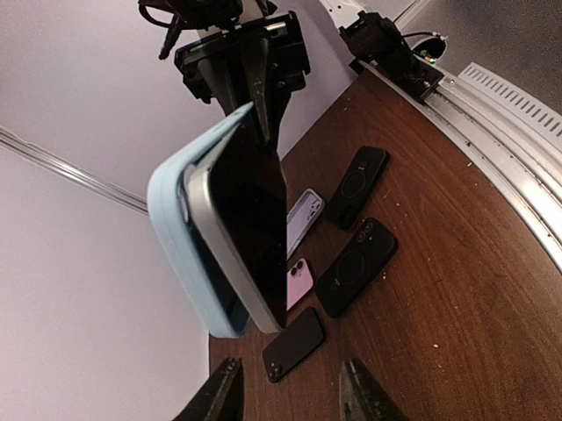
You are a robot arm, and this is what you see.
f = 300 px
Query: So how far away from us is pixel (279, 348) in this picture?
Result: 0.476 m.
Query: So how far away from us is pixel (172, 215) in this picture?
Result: 0.079 m.
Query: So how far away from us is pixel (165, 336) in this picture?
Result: 0.666 m.
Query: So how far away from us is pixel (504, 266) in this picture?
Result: 0.253 m.
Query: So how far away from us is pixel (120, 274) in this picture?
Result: 0.693 m.
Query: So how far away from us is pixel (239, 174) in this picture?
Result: 0.106 m.
